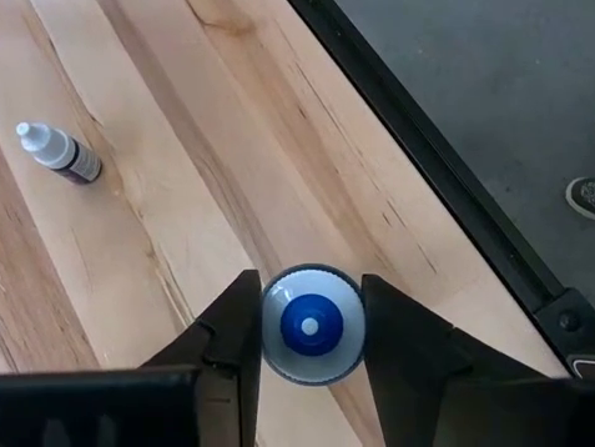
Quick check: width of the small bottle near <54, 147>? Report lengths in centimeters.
1.8 centimeters

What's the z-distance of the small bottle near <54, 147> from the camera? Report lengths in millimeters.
185 millimeters

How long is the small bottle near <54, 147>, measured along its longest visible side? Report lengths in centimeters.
4.3 centimeters

